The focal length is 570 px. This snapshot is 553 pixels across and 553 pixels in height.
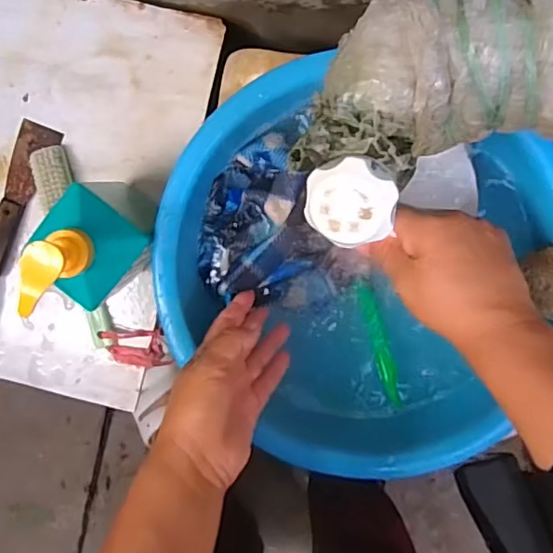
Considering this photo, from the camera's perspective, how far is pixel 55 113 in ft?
1.95

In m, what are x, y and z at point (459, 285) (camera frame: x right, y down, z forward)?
(0.114, 0.002, 0.387)

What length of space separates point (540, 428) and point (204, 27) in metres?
0.48

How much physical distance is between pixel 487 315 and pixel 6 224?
0.49 metres

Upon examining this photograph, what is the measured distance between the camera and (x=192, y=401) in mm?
398

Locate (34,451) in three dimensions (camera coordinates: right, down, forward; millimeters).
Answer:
(-461, 319, 1071)

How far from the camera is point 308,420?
530 mm

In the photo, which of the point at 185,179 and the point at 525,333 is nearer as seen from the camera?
the point at 525,333

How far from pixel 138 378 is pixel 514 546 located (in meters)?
0.42

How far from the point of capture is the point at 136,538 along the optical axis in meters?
0.35

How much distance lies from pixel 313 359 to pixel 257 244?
115 mm

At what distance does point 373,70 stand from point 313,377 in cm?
32.3

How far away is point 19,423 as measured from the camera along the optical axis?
1052 mm

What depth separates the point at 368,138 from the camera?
27.7cm

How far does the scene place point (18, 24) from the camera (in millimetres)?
571

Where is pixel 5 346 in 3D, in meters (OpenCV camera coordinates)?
(-0.318, 0.077, 0.640)

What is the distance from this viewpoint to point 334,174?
26.9cm

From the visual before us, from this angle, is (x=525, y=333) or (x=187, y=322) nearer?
(x=525, y=333)

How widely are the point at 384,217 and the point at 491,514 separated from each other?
187 millimetres

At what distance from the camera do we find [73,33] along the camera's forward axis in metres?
0.58
